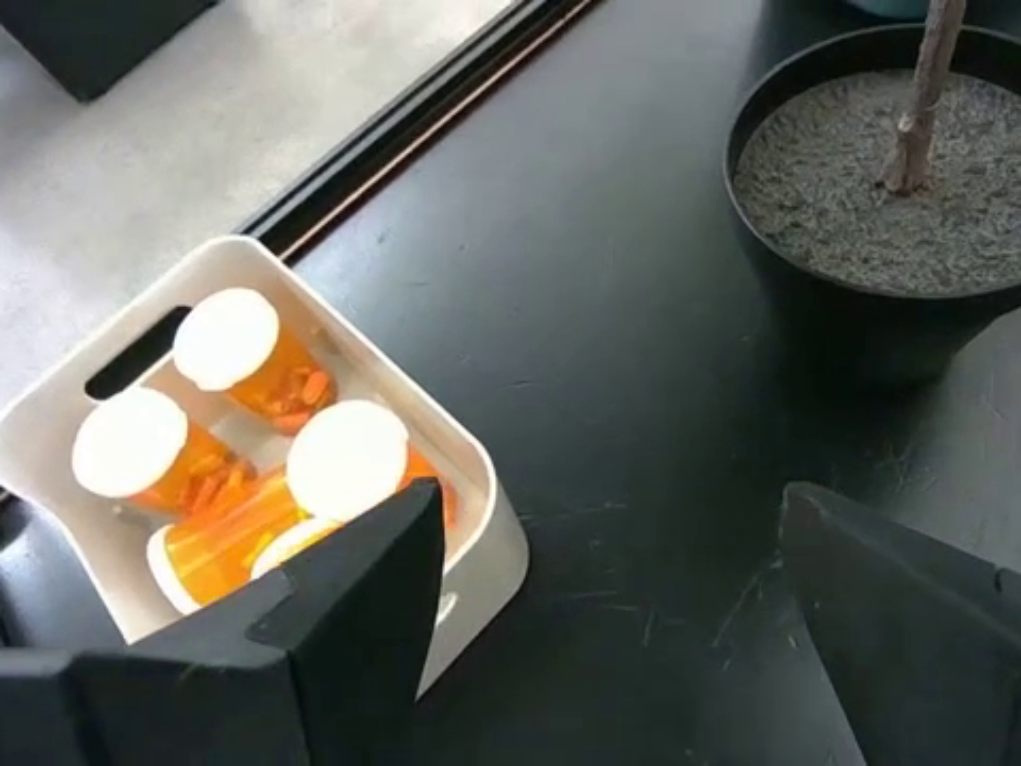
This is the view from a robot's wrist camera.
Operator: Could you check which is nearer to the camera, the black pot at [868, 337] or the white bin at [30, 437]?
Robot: the black pot
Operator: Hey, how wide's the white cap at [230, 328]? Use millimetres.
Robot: approximately 46 millimetres
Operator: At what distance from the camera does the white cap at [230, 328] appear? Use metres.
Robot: approximately 0.296 metres
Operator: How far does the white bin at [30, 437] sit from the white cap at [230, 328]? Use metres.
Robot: approximately 0.099 metres
